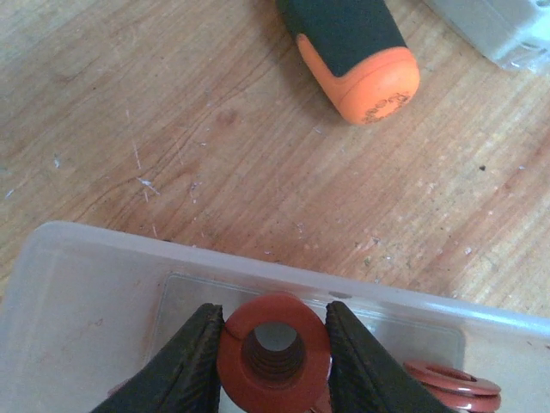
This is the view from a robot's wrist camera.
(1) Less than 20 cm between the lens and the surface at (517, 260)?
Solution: yes
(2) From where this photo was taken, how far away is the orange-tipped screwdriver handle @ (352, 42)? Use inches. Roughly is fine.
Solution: About 5 in.
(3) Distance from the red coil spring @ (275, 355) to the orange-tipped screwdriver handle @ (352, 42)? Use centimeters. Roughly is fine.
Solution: About 11 cm.
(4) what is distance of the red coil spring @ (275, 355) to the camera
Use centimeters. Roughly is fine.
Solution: It's about 11 cm away.
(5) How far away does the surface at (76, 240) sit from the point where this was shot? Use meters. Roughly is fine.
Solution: Maybe 0.07 m.
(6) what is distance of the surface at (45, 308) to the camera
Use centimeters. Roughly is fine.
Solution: The surface at (45, 308) sits about 8 cm away.
